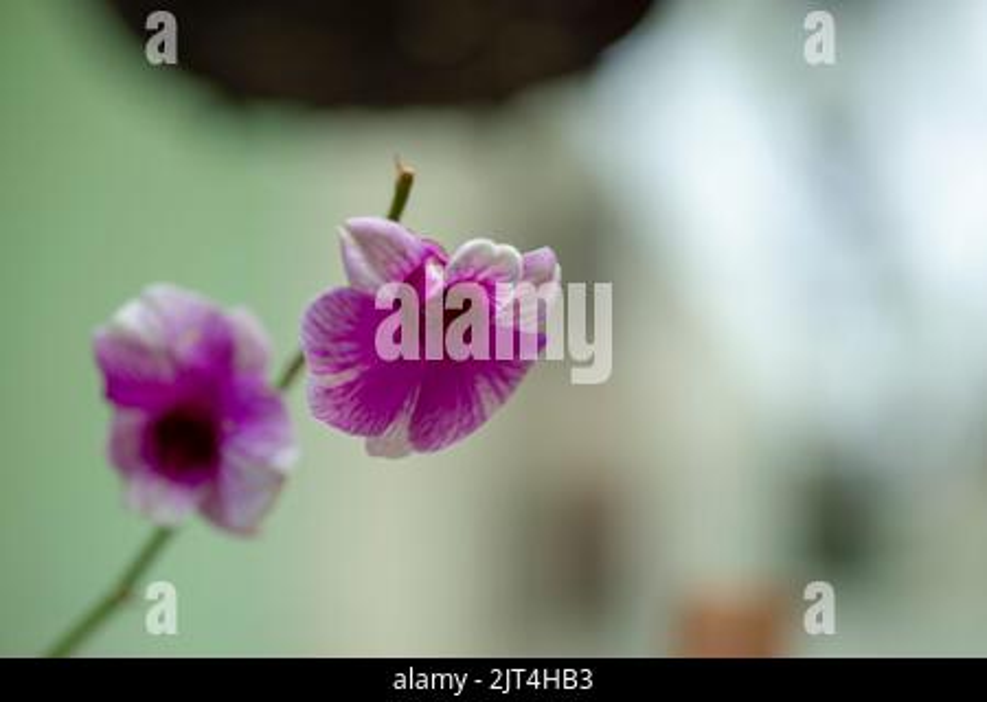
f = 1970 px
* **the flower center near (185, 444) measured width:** 1.6 centimetres
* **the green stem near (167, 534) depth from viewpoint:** 45.0 centimetres
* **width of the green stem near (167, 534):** 0.4 centimetres
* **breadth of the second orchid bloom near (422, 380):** 5.1 centimetres
